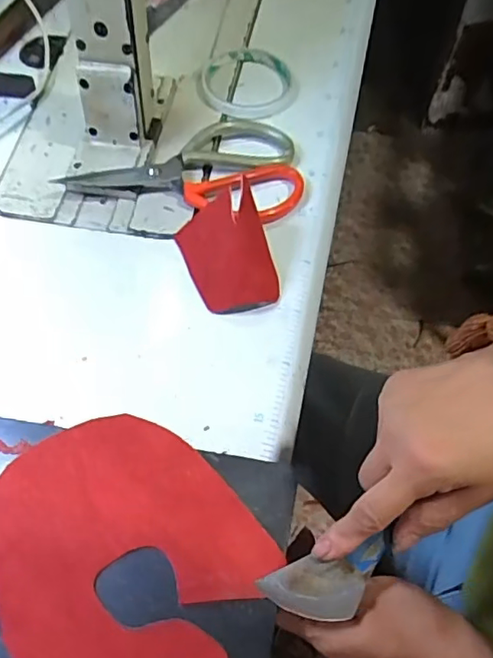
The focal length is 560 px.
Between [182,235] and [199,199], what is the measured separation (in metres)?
0.04

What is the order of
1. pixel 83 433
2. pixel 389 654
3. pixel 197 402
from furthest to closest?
pixel 197 402, pixel 83 433, pixel 389 654

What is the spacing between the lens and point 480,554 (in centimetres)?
35.9

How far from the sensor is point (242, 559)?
30.1 centimetres

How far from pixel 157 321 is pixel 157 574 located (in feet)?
0.68

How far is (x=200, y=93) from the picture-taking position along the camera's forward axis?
601 mm

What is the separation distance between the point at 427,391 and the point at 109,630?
0.21 metres

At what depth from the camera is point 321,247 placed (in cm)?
49.7

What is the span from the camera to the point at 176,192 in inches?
20.57

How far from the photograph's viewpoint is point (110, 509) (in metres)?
0.32

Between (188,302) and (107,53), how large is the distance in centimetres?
20.1

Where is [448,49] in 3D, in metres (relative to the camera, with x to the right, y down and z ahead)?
(0.423, -0.562, 1.510)

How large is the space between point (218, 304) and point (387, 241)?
1210 millimetres

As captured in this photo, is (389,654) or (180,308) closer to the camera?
(389,654)

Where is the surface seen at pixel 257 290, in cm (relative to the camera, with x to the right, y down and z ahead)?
(0.6, -2.1, 44.5)

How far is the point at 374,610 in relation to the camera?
29.1 centimetres

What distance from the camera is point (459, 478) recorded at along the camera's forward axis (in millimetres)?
268

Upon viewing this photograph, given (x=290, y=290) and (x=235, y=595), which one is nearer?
(x=235, y=595)

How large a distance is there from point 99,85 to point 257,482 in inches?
13.95

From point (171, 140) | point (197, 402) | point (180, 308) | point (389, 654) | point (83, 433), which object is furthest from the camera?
point (171, 140)

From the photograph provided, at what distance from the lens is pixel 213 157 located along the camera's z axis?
0.54 metres

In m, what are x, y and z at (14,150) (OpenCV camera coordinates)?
(-0.215, -0.151, 0.552)

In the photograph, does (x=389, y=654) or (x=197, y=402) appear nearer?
(x=389, y=654)
